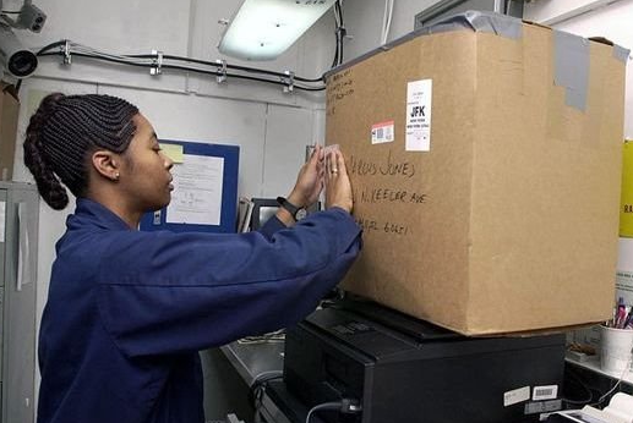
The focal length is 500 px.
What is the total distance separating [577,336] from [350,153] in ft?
2.53

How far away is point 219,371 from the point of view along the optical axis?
2495 millimetres

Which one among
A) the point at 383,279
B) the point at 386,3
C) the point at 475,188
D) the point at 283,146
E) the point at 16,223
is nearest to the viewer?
the point at 475,188

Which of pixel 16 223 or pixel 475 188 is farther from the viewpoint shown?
pixel 16 223

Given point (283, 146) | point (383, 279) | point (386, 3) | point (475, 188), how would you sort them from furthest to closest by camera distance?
point (283, 146)
point (386, 3)
point (383, 279)
point (475, 188)

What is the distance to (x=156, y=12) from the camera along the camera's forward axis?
2591 mm

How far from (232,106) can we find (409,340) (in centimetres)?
209

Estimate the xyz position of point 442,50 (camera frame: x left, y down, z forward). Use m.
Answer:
(-0.22, -0.28, 0.85)

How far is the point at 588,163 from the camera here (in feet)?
3.06

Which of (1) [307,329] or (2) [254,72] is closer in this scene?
(1) [307,329]

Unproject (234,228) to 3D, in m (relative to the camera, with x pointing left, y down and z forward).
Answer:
(0.45, 0.09, 2.71)

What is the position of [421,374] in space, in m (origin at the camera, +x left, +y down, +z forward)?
(-0.19, 0.30, 0.89)

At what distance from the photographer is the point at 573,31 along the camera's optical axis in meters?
1.37

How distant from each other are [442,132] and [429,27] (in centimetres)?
19

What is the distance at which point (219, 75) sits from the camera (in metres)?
2.65

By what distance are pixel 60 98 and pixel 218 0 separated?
188cm

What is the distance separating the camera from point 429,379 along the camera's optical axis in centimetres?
90

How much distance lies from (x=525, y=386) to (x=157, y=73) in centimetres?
227

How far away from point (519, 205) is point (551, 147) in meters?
0.13

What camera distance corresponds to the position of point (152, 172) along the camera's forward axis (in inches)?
41.6

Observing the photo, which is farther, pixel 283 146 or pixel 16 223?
pixel 283 146

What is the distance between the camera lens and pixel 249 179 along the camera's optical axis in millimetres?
2800

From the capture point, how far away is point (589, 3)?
1.28m
